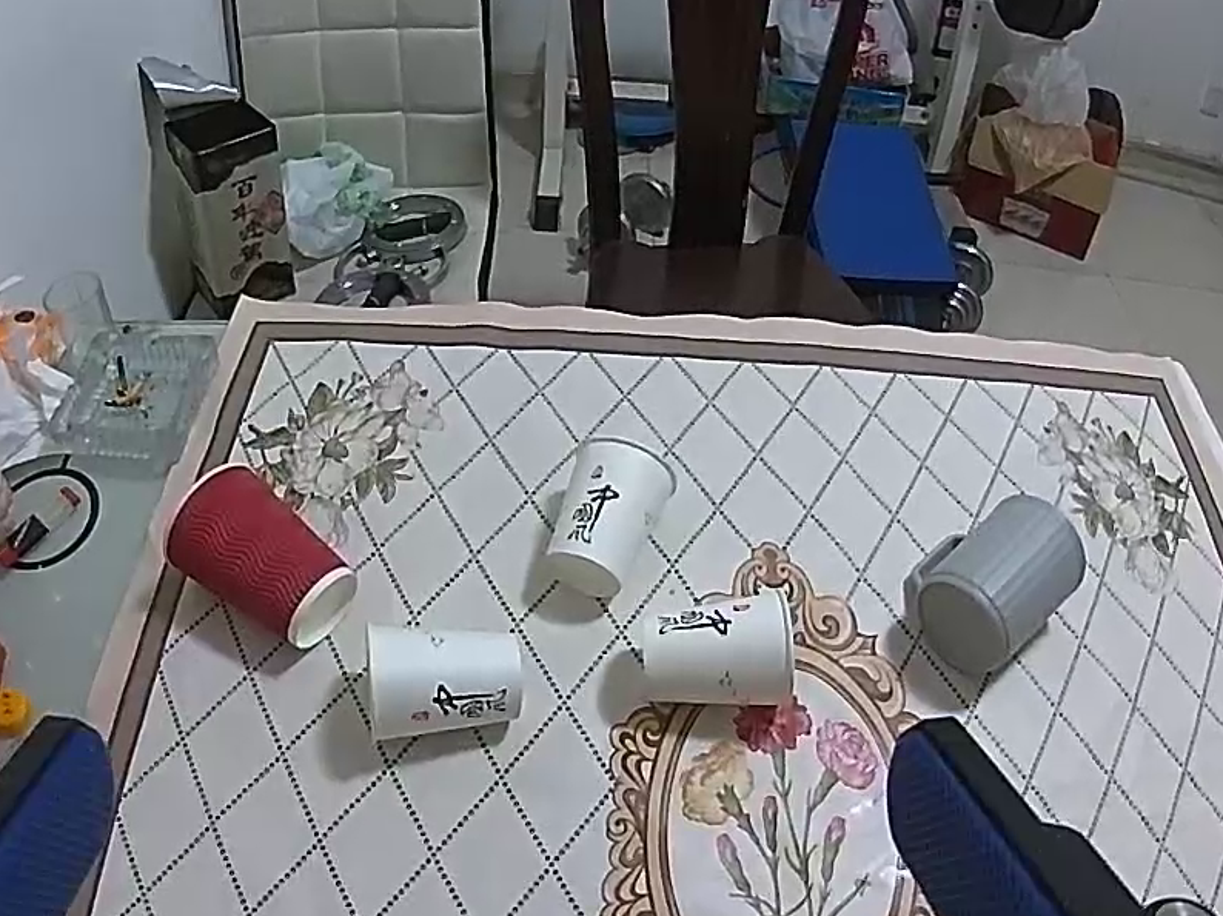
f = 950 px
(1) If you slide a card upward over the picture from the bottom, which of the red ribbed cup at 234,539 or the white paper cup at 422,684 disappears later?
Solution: The red ribbed cup
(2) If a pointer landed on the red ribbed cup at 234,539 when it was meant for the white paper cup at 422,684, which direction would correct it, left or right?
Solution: Right
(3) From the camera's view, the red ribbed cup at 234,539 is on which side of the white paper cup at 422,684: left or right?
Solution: Left
